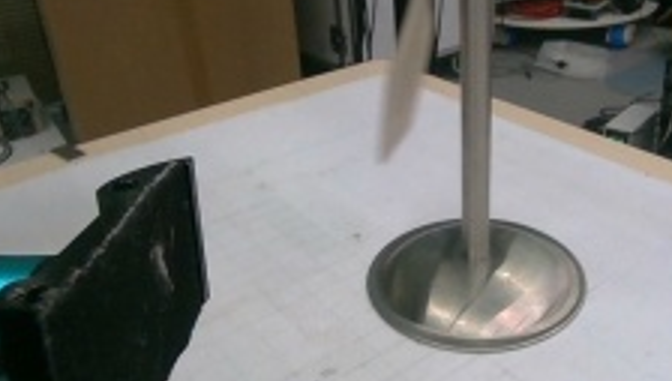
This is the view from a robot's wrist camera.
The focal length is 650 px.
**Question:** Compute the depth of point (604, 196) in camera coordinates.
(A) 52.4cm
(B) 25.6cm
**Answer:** A

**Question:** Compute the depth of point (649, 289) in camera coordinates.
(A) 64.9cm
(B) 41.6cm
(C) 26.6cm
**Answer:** B

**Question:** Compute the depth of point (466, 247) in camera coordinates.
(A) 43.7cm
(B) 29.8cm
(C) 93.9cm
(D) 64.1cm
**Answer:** A

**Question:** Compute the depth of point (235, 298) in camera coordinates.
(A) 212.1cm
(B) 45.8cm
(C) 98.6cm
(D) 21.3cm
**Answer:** B

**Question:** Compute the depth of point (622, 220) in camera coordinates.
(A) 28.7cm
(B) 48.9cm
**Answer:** B

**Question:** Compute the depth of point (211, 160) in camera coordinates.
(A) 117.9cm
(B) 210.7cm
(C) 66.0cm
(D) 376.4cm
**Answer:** C

